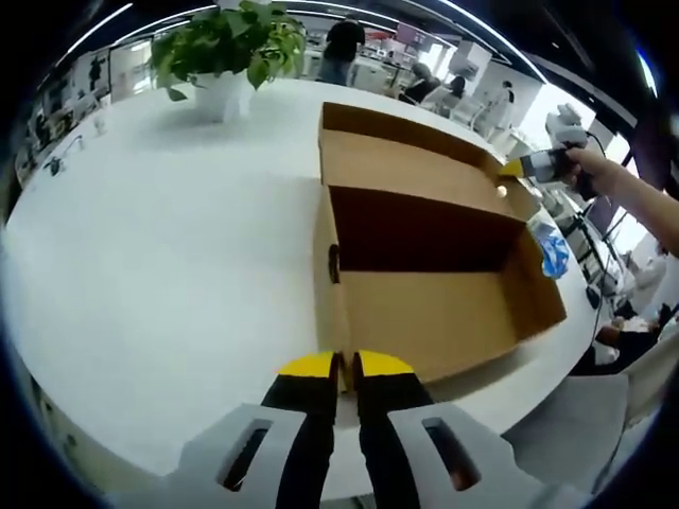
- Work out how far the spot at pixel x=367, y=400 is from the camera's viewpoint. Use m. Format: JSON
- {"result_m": 0.067}
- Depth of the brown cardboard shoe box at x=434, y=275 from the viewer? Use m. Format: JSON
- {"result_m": 0.245}
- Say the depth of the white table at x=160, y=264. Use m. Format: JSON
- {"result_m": 0.184}
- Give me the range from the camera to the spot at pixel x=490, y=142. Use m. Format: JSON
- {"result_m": 2.891}
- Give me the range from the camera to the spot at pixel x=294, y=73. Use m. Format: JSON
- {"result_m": 2.253}
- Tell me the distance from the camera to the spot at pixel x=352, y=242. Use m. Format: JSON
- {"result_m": 0.211}
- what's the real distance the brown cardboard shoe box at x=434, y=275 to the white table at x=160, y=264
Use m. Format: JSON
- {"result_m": 0.313}
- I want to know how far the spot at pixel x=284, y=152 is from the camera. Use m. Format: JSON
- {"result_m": 0.357}
